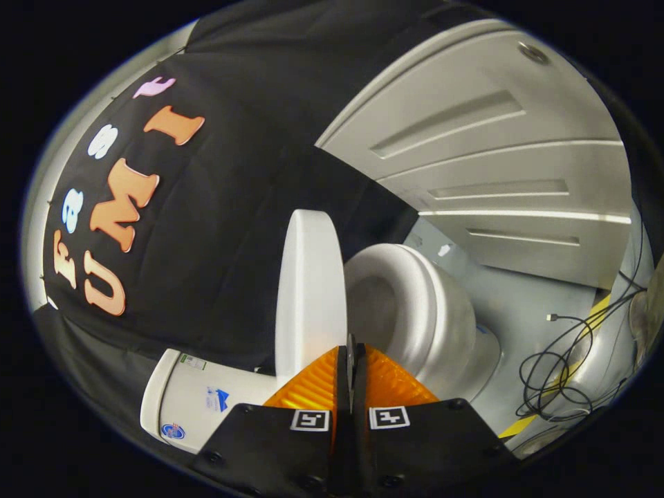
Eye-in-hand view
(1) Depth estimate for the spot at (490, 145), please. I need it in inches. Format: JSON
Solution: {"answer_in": 5.5}
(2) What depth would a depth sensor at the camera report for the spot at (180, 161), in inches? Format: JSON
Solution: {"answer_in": 26.8}
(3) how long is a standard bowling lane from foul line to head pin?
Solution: It's 60 feet, about 18.3 m.
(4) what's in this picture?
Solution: A fisheye wrist-camera view of an orange-fingered gripper in front of a white toilet with its lid up, beside a black sheet with colourful letters on it and a pale panelled door.
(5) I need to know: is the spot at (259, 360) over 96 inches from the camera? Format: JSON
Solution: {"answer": false}
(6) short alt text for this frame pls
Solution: Gripper facing a mock bathroom setup
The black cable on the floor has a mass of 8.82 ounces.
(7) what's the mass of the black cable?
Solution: 8.82 ounces
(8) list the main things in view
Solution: toilet, gripper, panelled door, black sheet, letters, cable, striped tape
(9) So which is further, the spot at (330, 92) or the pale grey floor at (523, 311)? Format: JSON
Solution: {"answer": "spot at (330, 92)"}
